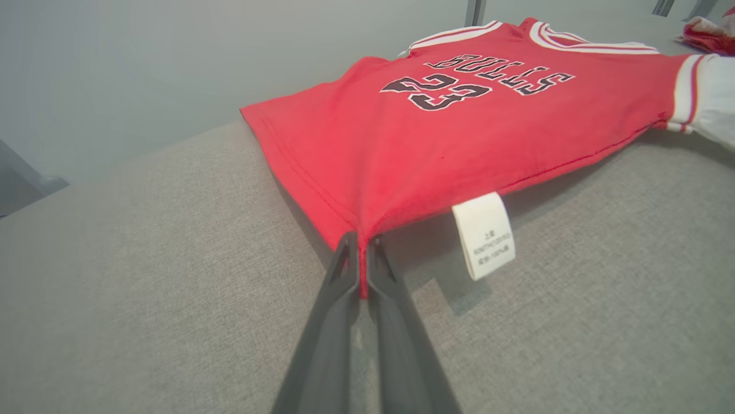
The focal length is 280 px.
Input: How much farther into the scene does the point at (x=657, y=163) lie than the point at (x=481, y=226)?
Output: 98mm.
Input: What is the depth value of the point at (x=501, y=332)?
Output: 143mm.
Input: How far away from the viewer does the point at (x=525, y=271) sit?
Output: 162mm.
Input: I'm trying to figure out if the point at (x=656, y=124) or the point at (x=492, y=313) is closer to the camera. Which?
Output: The point at (x=492, y=313).
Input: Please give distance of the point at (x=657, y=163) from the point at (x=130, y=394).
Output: 379mm.
